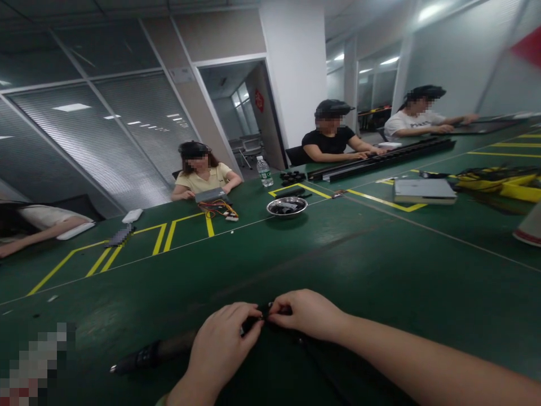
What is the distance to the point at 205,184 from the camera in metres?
1.347

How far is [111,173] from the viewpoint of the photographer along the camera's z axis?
310.8 centimetres

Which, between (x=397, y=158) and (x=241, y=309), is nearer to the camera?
(x=241, y=309)

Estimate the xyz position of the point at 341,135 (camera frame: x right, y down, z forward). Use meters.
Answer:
(0.552, -0.708, 1.395)

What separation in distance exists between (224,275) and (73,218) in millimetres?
1250

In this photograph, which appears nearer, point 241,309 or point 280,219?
point 241,309

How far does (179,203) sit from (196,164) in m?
0.392

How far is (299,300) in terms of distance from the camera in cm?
31.0

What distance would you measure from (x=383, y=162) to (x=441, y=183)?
1.189ft

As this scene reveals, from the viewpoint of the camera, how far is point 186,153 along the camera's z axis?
1149mm

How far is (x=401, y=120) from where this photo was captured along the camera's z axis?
5.368 ft

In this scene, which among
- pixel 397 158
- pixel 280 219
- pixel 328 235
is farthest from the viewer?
pixel 397 158

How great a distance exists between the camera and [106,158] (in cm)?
313.3

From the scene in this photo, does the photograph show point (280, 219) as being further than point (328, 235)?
Yes

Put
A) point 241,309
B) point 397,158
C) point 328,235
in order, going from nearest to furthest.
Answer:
1. point 241,309
2. point 328,235
3. point 397,158

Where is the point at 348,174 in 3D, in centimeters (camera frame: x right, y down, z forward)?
(40.3, -19.8, 93.6)

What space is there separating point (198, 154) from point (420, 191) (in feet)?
4.079

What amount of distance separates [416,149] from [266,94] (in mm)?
2421

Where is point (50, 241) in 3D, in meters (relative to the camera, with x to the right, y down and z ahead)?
(-1.238, 0.285, 0.910)

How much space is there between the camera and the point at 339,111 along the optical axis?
1.126 meters

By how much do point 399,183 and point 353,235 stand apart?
399 millimetres

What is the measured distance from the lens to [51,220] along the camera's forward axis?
0.989 m

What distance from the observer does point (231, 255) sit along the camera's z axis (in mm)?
526
